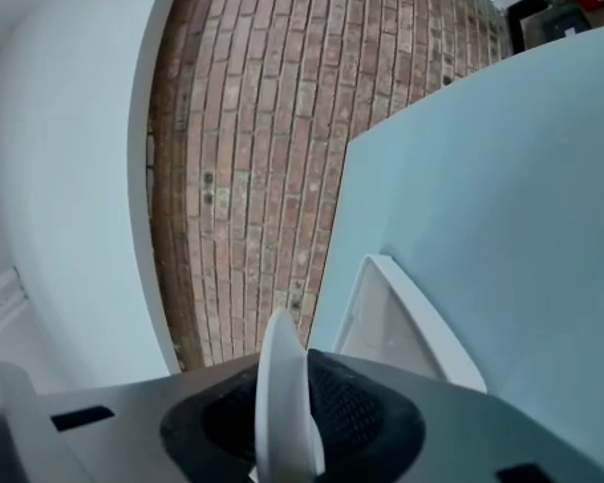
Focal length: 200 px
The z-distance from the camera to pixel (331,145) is 59.5 centimetres.
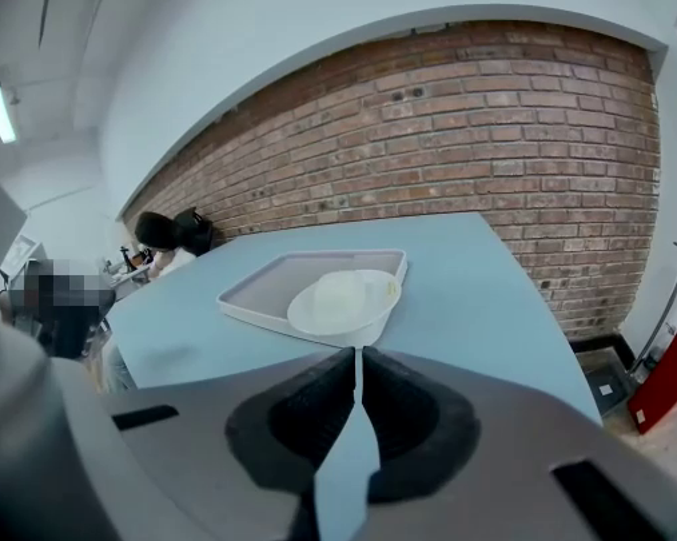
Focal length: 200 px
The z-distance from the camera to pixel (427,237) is 48.8 centimetres.
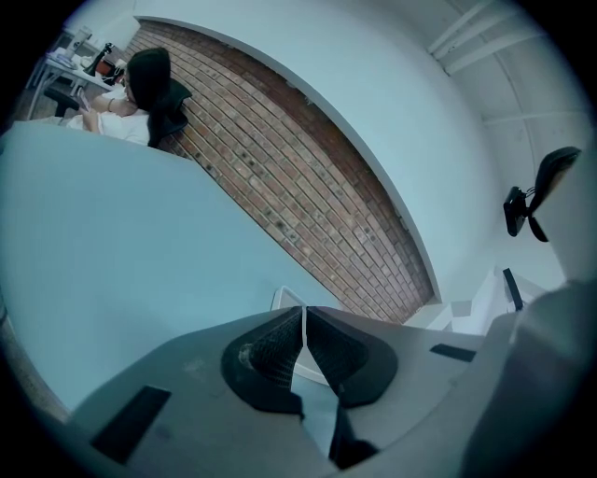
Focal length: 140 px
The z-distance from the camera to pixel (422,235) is 70.8 centimetres.
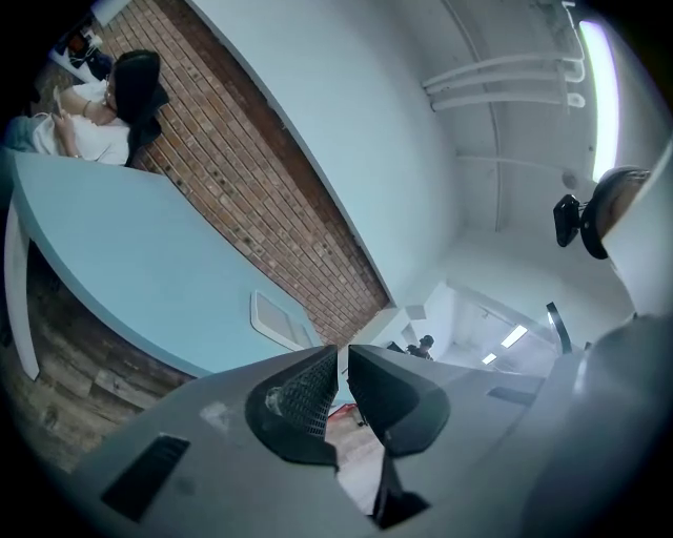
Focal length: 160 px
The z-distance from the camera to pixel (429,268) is 184.0 centimetres.
